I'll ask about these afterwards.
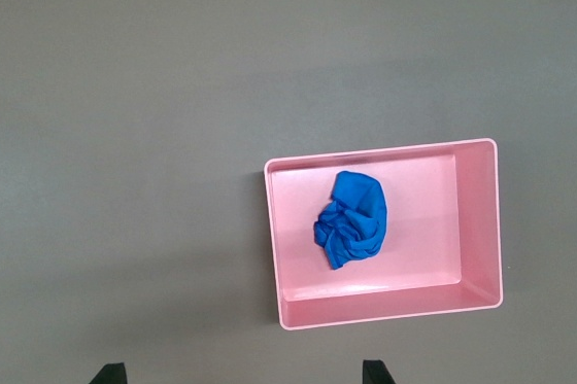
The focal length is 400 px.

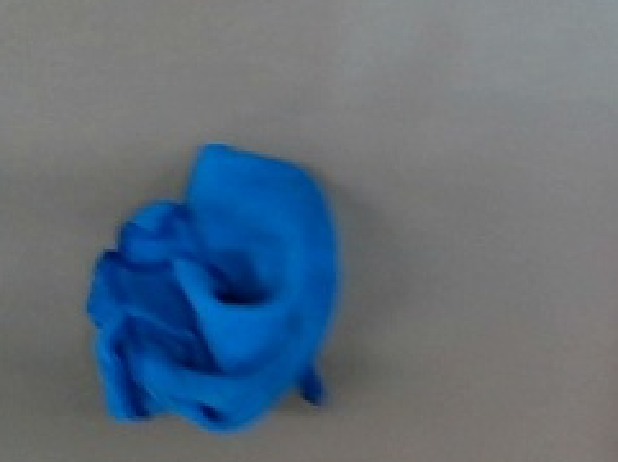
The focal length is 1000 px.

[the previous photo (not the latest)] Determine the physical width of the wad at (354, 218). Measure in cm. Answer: approx. 9.9 centimeters
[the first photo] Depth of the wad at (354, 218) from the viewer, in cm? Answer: approx. 58.6 centimeters
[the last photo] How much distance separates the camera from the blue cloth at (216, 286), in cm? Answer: approx. 43.1 centimeters
